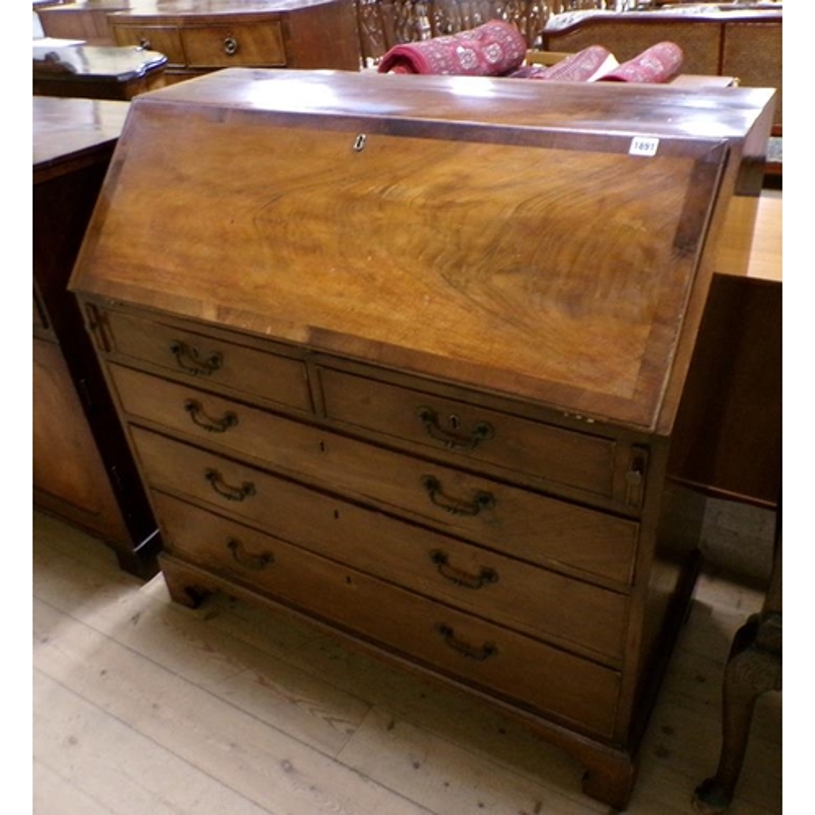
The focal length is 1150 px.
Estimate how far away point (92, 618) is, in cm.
242.8
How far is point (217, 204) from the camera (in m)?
1.88
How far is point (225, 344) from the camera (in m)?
1.87
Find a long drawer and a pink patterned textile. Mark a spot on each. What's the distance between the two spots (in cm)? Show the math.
Long drawer: pixel (388, 478), depth ≈ 183.4 cm
Pink patterned textile: pixel (462, 52), depth ≈ 295.7 cm
Offset in the image plane ≈ 104.3 cm
Depth offset = 295.7 - 183.4 = 112.3 cm
Straight-line distance = sqrt(offset in the image plane^2 + depth offset^2) = sqrt(104.3^2 + 112.3^2) = 153.3 cm
